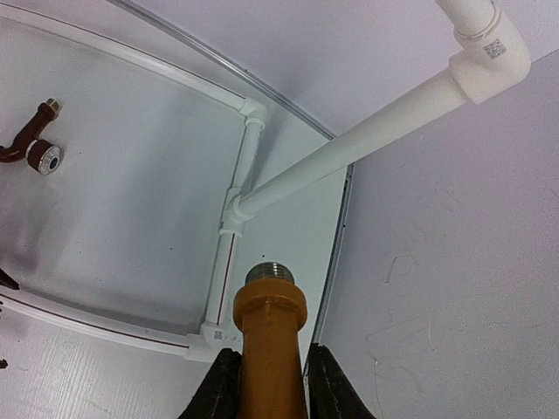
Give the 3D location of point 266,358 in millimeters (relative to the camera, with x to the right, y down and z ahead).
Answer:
(-2, 43, 80)

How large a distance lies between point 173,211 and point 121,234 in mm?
77

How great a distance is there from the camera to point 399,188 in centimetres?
50.4

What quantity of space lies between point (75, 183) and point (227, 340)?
0.944ft

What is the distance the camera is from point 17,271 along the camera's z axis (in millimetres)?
258

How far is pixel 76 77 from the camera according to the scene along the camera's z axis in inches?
13.78

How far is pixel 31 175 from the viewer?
0.291m

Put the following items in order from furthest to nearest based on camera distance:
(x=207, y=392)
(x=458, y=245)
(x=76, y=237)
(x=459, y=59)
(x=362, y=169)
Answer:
(x=362, y=169), (x=458, y=245), (x=76, y=237), (x=459, y=59), (x=207, y=392)

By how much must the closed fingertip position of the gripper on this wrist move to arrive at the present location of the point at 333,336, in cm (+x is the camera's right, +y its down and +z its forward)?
(9.6, 15.6, 36.5)

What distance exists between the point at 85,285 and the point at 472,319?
46.3 cm

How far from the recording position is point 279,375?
0.075 m

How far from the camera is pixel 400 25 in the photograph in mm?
388

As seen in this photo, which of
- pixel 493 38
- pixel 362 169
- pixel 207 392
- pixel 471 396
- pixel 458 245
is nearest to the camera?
pixel 207 392

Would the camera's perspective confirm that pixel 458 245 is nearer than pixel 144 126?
Yes

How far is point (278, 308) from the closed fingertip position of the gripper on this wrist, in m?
0.018

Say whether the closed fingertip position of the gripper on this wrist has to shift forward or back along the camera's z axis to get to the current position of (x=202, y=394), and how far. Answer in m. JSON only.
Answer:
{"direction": "back", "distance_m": 0.028}

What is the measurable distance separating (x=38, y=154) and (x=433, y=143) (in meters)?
0.604

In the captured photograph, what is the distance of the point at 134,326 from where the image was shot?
0.320m

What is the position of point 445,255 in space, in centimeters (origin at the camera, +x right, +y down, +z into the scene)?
(23.9, 6.2, 36.8)

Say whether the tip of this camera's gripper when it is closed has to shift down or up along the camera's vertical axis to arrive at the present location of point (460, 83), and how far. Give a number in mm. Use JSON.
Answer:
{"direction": "up", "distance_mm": 126}

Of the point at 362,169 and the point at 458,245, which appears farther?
the point at 362,169

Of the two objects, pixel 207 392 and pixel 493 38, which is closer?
pixel 207 392

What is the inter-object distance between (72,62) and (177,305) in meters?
0.393

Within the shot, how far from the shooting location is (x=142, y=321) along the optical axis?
32.9 cm

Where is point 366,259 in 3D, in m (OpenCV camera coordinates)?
(0.158, 0.083, 0.489)

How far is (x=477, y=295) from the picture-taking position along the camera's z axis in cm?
30.0
